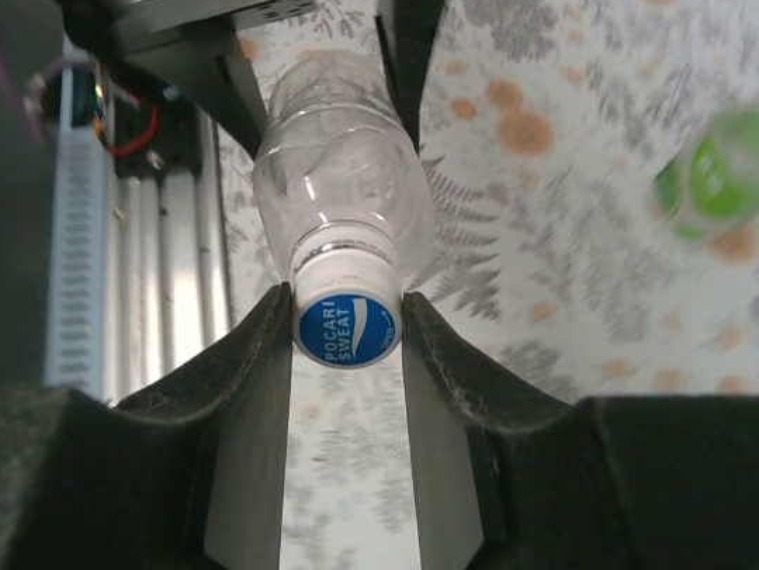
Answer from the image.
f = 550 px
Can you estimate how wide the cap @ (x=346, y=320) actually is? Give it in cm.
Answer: 2.7 centimeters
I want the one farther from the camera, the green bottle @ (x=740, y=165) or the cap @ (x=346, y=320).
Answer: the green bottle
